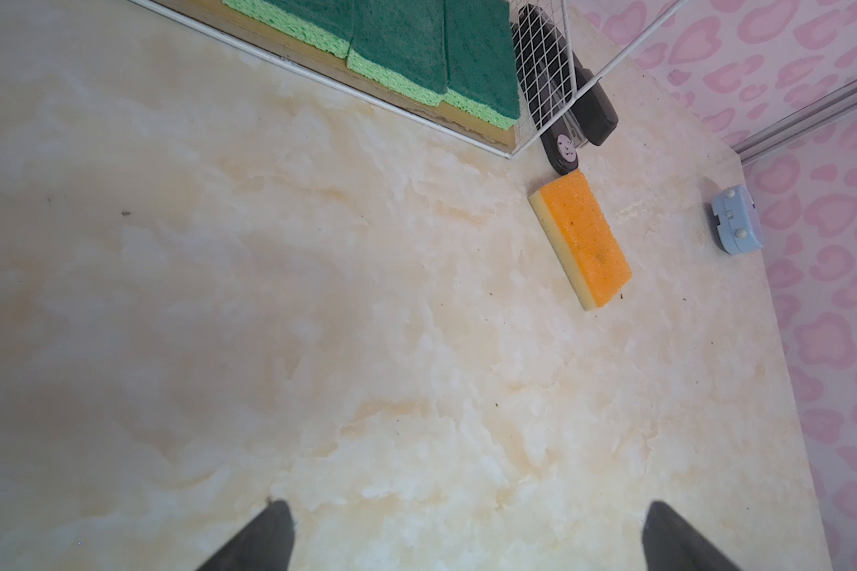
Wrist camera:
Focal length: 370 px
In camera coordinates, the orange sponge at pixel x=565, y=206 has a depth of 0.343 meters.
